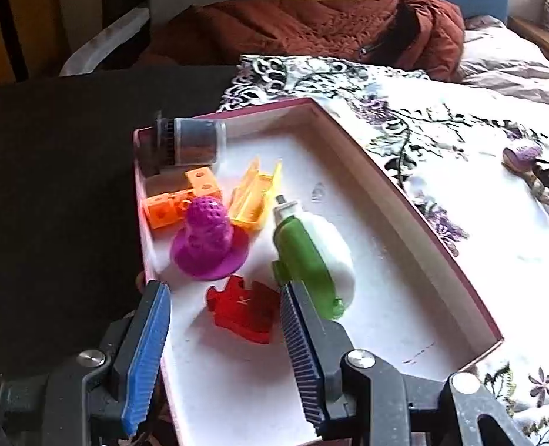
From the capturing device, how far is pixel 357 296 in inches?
9.33

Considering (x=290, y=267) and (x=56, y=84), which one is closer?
(x=290, y=267)

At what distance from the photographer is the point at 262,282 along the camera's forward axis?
0.226 m

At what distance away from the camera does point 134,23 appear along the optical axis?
2.670 feet

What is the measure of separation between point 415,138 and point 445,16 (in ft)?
1.711

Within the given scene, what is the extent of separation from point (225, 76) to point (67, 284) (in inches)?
14.17

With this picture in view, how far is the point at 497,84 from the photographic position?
1.986ft

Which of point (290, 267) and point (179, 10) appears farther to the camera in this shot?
point (179, 10)

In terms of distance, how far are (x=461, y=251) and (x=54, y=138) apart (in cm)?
45.1

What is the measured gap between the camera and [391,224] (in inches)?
11.04

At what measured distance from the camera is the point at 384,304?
0.232m

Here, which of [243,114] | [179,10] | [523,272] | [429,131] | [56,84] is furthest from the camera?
[179,10]

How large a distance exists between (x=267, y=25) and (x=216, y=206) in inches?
24.86

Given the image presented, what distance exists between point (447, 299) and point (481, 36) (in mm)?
823

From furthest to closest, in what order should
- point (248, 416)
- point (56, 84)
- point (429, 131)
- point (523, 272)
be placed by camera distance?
1. point (56, 84)
2. point (429, 131)
3. point (523, 272)
4. point (248, 416)

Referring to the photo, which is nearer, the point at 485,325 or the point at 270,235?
the point at 485,325

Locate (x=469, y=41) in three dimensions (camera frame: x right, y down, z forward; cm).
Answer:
(49.9, -42.5, 71.4)

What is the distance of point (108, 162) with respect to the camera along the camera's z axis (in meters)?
0.340

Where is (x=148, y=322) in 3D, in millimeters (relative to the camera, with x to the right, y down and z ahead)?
(-34, 28, 93)

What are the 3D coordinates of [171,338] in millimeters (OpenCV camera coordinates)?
(-62, 73, 210)

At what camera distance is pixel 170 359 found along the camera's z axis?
0.199 m

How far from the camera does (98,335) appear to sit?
0.210m

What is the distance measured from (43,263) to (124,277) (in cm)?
7.6
